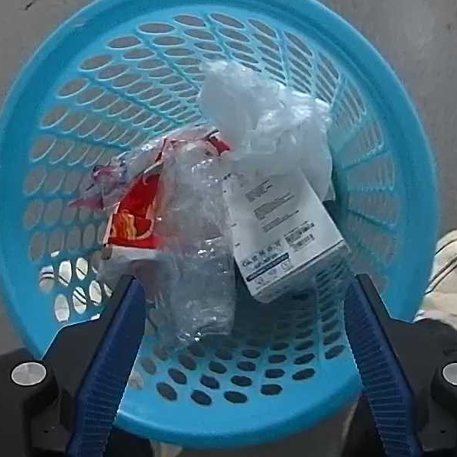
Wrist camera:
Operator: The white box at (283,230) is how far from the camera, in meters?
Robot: 0.334 m
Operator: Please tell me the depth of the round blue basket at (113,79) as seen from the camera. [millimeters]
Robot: 323 mm
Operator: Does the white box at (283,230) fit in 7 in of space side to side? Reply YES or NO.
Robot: YES
